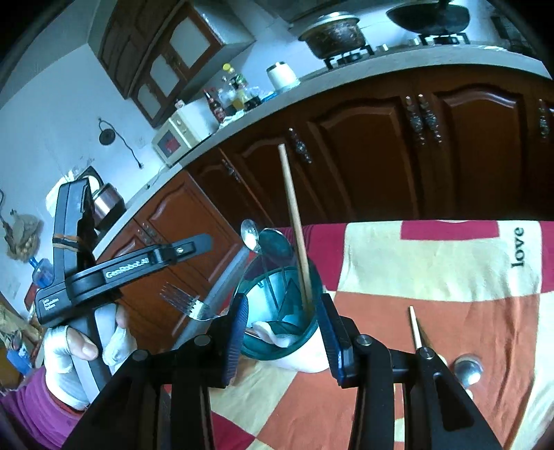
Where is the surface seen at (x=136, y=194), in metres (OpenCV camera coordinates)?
(-1.033, -0.371, 1.267)

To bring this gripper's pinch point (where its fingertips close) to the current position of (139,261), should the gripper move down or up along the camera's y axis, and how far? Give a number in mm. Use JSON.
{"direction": "up", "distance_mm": 26}

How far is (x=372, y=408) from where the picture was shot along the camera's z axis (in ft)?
0.147

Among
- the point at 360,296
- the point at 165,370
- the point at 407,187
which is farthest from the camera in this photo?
the point at 407,187

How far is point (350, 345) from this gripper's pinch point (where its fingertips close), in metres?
0.060

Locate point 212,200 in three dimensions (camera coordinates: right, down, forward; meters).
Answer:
(-0.407, -0.276, 1.249)

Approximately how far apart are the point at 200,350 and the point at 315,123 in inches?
26.65

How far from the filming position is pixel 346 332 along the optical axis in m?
0.084

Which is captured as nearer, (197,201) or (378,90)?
(378,90)

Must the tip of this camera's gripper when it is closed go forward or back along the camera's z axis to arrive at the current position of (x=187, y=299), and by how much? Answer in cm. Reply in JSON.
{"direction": "forward", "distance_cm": 9.1}

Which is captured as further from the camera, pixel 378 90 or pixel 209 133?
pixel 209 133

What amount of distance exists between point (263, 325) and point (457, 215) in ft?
2.449

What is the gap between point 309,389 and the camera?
237mm

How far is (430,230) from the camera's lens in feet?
0.809

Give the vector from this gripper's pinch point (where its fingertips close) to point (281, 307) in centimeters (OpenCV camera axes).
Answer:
(0.2, 4.1, 13.3)

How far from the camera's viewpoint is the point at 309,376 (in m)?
0.251

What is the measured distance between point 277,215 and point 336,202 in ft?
1.121

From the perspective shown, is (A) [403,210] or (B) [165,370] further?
(A) [403,210]

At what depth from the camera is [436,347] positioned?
0.185 m

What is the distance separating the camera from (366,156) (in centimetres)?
58.8

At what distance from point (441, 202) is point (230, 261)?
1257mm

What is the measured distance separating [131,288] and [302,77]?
57.00 inches

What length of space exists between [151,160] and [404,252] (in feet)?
5.860

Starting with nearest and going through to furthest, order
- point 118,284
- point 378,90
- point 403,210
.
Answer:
point 118,284, point 378,90, point 403,210

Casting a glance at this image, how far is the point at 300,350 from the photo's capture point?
0.179 m

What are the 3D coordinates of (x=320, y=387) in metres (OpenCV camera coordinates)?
(0.054, 0.185, 0.232)

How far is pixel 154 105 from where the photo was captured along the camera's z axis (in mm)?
1140
